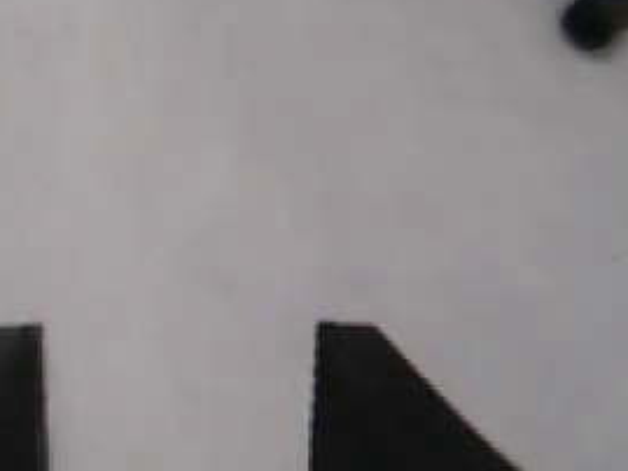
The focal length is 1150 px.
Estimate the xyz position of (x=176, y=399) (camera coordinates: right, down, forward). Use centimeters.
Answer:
(-2.7, 3.2, 22.9)

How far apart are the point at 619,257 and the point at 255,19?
0.120 meters

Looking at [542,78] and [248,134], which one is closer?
[248,134]

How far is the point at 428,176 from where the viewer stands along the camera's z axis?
306mm

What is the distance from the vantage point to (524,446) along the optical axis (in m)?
0.277

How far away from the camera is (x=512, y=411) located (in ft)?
0.919

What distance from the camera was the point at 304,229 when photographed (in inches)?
10.70

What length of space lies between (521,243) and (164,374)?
120 mm

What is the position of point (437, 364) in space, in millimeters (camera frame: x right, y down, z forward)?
(28, 29, 274)

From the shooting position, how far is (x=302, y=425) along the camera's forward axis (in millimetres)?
244

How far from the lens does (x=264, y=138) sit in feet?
0.916

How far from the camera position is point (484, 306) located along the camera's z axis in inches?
11.54

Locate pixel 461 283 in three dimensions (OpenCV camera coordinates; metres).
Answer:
(0.035, 0.011, 0.293)

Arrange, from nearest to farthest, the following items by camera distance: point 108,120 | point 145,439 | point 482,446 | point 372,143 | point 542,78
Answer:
point 482,446, point 145,439, point 108,120, point 372,143, point 542,78

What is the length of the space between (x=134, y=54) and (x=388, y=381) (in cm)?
18.0

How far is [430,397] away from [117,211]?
150mm

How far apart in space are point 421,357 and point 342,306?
0.072 ft

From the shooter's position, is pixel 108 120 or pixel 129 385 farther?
pixel 108 120

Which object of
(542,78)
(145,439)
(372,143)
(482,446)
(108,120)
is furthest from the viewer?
(542,78)

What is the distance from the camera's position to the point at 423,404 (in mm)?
102

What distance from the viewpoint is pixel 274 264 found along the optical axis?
0.261 metres

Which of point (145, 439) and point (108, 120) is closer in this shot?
point (145, 439)

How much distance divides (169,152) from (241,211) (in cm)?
2.1
